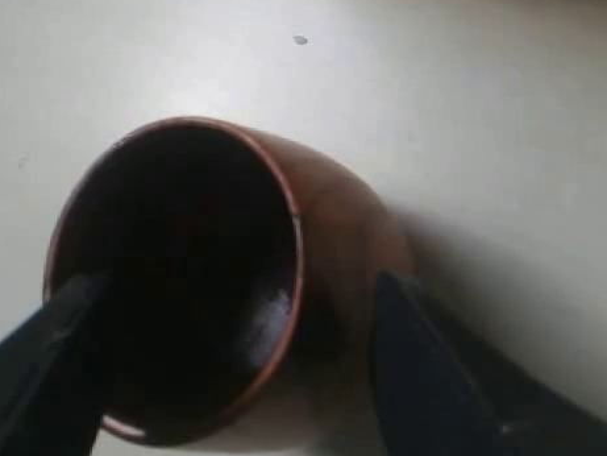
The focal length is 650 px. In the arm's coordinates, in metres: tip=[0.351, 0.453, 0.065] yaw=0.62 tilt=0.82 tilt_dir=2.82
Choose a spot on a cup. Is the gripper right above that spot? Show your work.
Cup: pixel (242, 245)
Going straight down, the gripper lands at: (390, 325)
Offset right in the image ≈ -0.037 m
Offset up in the image ≈ 0.021 m
Image right, in the arm's axes = (cos(yaw), sin(yaw)) = (cos(0.62), sin(0.62)) = (0.814, 0.581)
Image up, in the arm's axes = (-sin(yaw), cos(yaw)) = (-0.581, 0.814)
Move = offset right · image right + offset up · image up = -0.037 · (0.814, 0.581) + 0.021 · (-0.581, 0.814) = (-0.042, -0.004) m
Goal = tip + move = (0.351, 0.453) + (-0.042, -0.004) = (0.309, 0.449) m
Length of the move = √((-0.042)² + (-0.004)²) = 0.042 m
Lined up (within 0.02 m)? 0.042 ≥ 0.02, so no
